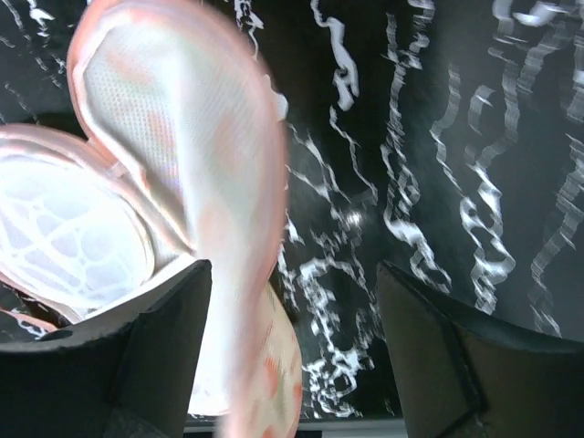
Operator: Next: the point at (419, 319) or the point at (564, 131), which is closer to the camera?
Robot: point at (419, 319)
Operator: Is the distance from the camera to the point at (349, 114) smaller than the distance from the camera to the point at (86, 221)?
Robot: yes
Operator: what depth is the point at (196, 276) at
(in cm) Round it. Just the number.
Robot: 13
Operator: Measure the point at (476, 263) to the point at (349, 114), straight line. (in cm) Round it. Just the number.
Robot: 15
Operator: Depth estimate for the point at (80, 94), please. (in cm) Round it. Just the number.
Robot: 23
